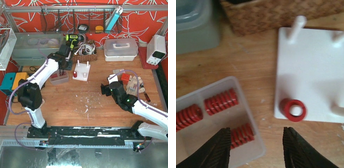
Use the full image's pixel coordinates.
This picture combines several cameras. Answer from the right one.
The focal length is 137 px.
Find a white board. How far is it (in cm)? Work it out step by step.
Location: (312, 70)
Edges: (319, 121), (322, 29)
Apparent size = sqrt((322 - 319)^2 + (121 - 29)^2) = 92 px
Actual size ≈ 15.9 cm
Distance from the camera = focal length * actual size / apparent size = 137 * 15.9 / 92 = 23.7 cm
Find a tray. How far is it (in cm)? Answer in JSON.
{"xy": [190, 143], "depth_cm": 24.0}
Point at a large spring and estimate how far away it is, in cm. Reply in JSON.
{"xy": [293, 110], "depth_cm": 17.1}
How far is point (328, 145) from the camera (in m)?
0.236
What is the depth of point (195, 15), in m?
0.141
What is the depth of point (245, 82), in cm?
24.9
